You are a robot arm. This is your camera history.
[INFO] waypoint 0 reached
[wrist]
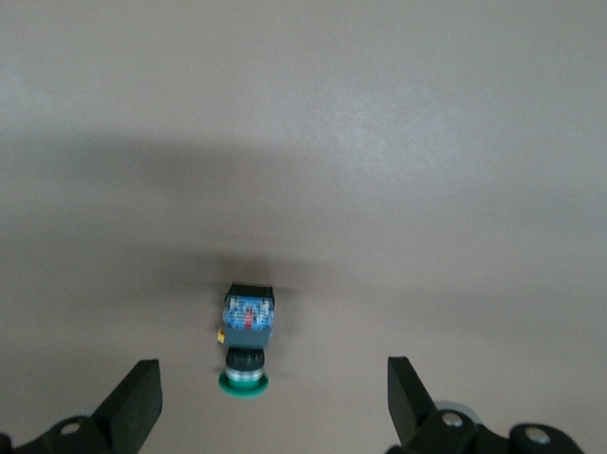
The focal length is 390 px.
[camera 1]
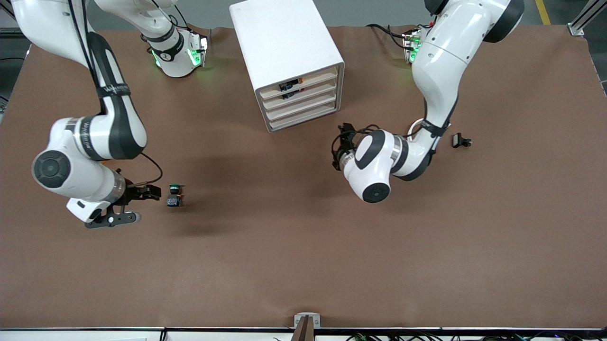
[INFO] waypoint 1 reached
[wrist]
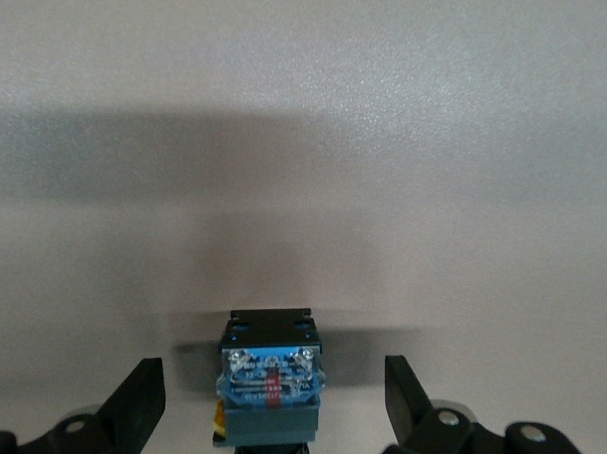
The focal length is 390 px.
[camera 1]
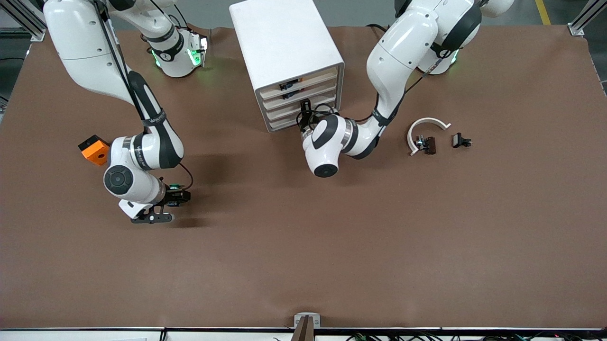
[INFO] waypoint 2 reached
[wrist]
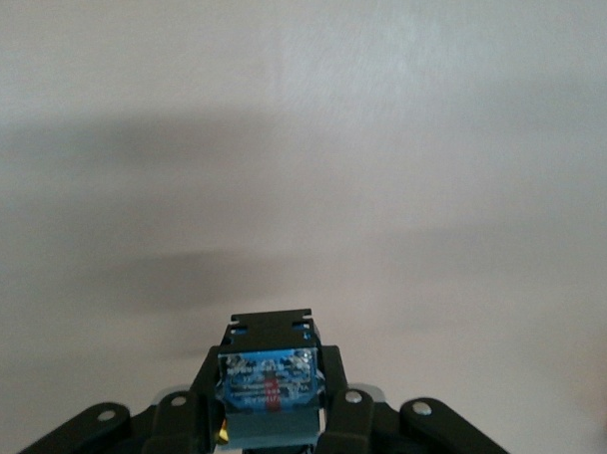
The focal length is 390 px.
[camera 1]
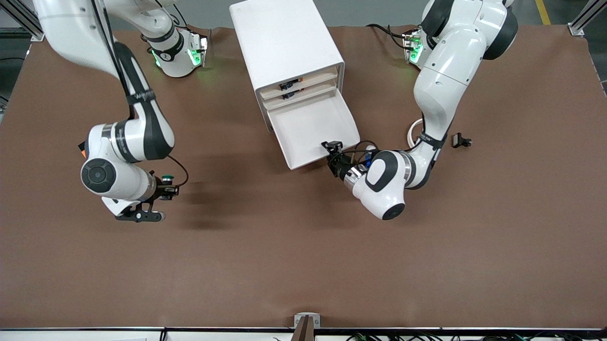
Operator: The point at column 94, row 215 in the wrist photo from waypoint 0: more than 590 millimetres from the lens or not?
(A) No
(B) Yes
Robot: (A)
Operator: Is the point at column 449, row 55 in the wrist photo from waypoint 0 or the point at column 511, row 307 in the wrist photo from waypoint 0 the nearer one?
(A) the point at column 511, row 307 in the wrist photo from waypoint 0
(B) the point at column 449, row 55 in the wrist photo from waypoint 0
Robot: (B)
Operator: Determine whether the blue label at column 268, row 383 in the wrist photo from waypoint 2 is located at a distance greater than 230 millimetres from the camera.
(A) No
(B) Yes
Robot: (A)
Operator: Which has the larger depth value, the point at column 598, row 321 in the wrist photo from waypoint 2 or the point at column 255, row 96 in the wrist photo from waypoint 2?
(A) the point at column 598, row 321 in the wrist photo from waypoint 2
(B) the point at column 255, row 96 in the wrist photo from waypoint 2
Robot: (A)
